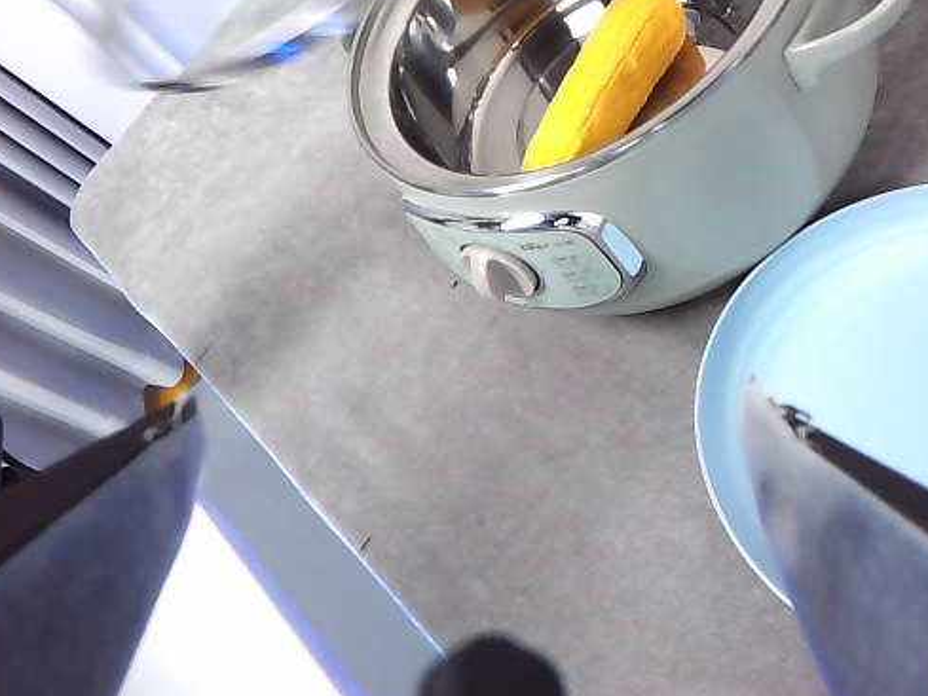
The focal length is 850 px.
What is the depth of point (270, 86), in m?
0.75
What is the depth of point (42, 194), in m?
1.58
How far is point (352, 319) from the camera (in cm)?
55.3
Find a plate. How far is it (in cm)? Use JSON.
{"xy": [908, 321], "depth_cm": 37.1}
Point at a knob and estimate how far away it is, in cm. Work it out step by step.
Pixel: (498, 274)
Edges: (461, 257), (534, 293)
Apparent span = √((534 - 461)² + (293 - 257)²) = 81 px
Real span ≈ 3.8 cm
Depth = focal length · real span / apparent span = 850 · 3.8 / 81 = 39.9 cm
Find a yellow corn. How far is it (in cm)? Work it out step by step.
Pixel: (625, 55)
Edges: (572, 65), (640, 107)
Apparent span = √((640 - 572)² + (107 - 65)²) = 80 px
Real span ≈ 4.0 cm
Depth = focal length · real span / apparent span = 850 · 4.0 / 80 = 42.5 cm
